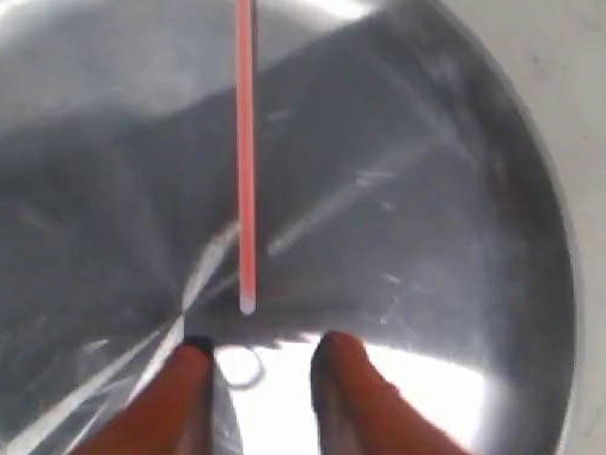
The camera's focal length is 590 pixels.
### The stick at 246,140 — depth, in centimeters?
19.2 cm

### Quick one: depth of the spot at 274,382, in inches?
7.7 in

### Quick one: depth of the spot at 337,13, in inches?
7.4 in

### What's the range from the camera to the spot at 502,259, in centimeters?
20.2 cm

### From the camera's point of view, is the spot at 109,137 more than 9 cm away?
yes

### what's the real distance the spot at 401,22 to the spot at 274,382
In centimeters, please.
12.4 cm

